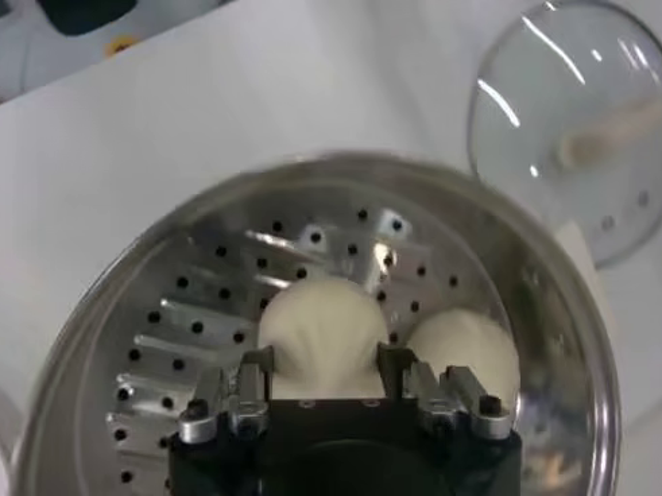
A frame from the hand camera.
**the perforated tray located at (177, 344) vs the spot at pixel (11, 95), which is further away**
the spot at pixel (11, 95)

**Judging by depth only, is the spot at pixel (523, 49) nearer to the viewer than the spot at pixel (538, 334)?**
no

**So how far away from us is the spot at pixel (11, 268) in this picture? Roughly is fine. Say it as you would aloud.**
thirty-five centimetres

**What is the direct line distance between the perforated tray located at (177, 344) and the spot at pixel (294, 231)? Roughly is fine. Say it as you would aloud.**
nine centimetres

